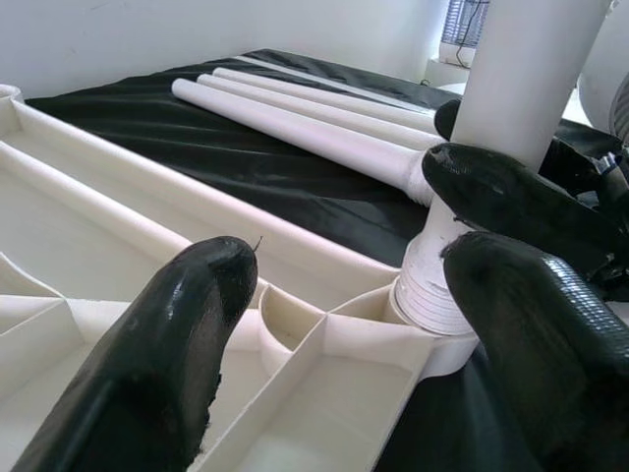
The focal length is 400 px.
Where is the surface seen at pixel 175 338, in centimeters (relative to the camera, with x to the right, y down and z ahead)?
(-2.2, 1.6, 6.1)

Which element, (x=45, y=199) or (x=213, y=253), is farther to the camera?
(x=45, y=199)

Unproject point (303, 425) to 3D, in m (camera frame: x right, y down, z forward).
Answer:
(-0.006, 0.082, 0.171)

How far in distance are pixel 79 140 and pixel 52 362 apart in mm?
224

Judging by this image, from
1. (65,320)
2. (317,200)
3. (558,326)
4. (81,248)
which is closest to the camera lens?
(558,326)

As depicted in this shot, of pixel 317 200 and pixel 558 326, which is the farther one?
pixel 317 200

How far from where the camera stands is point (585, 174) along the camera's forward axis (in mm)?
190

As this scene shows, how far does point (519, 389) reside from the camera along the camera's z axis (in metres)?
0.071

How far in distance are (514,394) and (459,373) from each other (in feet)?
0.509

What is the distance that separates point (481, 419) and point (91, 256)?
24.2 cm

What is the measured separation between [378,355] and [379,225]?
0.147m

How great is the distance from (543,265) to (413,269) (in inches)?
5.28

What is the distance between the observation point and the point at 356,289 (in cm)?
24.7

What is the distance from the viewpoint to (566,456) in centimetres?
6.2

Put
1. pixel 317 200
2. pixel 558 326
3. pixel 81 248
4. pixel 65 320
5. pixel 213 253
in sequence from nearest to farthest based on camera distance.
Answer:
1. pixel 558 326
2. pixel 213 253
3. pixel 65 320
4. pixel 81 248
5. pixel 317 200

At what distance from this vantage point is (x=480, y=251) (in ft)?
0.280

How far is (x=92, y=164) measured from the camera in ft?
1.093

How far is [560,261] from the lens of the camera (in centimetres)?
7.4

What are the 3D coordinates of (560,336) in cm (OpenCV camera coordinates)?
(3.8, 1.6, 6.2)

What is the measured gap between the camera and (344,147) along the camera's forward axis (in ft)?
1.294

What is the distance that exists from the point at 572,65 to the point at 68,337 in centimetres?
24.2

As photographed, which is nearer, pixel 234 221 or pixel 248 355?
pixel 248 355

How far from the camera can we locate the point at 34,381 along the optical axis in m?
0.174
